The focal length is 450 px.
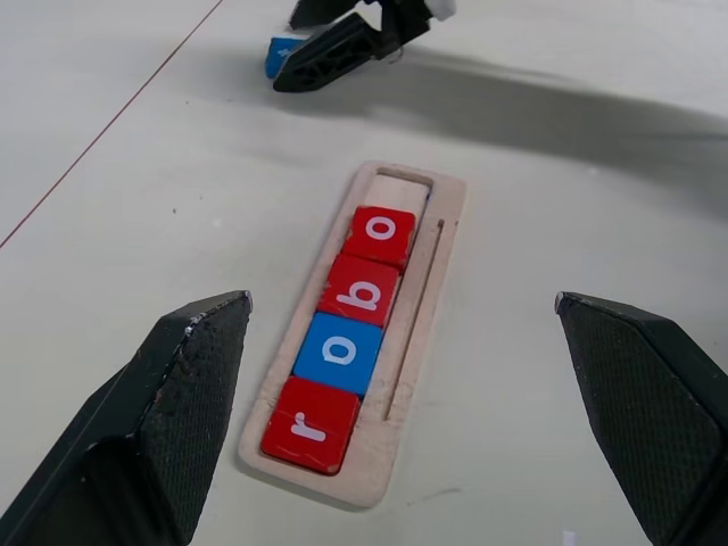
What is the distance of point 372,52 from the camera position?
26.3 centimetres

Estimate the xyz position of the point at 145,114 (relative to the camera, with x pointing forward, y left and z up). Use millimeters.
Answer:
(265, 130, 96)

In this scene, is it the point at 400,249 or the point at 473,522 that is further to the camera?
the point at 400,249

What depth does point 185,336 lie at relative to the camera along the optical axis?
0.070m

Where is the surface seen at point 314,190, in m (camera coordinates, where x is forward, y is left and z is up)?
(0.235, 0.026, 0.044)

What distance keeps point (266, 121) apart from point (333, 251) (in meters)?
0.103

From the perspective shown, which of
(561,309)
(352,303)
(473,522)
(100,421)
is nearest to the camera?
(100,421)

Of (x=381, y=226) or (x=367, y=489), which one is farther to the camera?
(x=381, y=226)

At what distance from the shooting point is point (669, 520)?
6.6 centimetres

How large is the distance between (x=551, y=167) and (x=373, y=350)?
5.76 inches

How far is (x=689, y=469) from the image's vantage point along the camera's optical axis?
0.062m

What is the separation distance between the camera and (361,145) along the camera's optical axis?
0.827 ft

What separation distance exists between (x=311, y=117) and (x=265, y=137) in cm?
3.0

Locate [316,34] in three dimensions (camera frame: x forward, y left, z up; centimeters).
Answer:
(26.5, 2.8, 14.3)

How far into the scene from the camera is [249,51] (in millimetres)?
296

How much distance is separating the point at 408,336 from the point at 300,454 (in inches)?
2.51

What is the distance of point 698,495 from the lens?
0.061 m

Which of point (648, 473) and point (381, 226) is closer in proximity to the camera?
point (648, 473)

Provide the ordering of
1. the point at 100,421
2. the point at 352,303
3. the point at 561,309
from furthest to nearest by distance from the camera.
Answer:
the point at 352,303 → the point at 561,309 → the point at 100,421

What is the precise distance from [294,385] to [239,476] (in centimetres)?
3.7

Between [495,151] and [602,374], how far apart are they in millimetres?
189

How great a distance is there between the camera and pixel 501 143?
253mm

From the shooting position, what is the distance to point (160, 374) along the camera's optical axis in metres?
0.064
